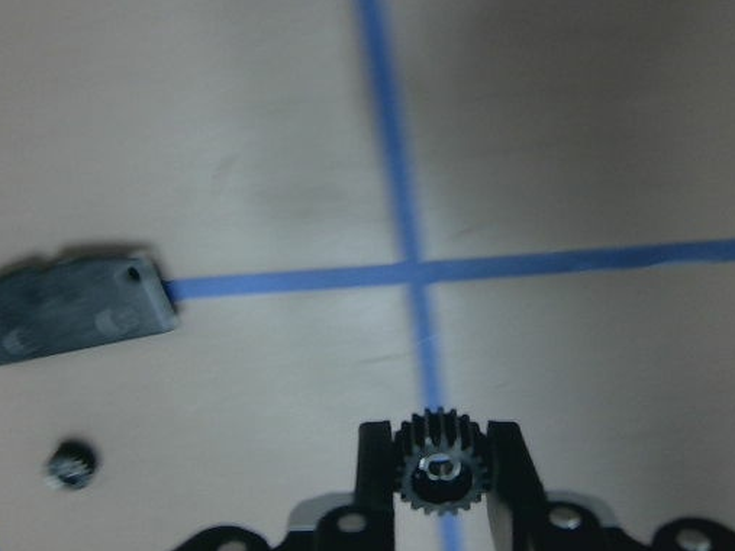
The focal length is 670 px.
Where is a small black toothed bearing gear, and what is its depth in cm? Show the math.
Position in the image: (442, 451)
Endpoints: (440, 409), (443, 512)
Span in pixels = √((443 − 440)² + (512 − 409)²) = 103 px
Real span ≈ 2.2 cm
Depth = focal length × real span ÷ span in pixels = 670 × 2.2 ÷ 103 = 14.3 cm
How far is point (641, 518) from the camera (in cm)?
31.1
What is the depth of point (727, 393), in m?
0.284
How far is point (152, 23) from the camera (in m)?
0.239
